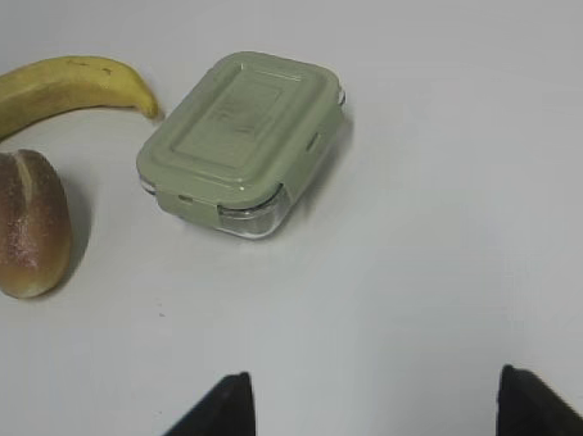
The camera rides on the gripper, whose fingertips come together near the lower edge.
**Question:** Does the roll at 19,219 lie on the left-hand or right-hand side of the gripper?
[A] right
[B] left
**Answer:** [B]

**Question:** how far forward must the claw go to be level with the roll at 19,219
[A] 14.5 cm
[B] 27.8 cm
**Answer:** [B]

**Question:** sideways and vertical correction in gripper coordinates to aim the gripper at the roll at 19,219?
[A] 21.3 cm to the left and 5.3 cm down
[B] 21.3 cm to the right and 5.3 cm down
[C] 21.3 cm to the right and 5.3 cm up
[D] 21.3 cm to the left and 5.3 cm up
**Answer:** [A]

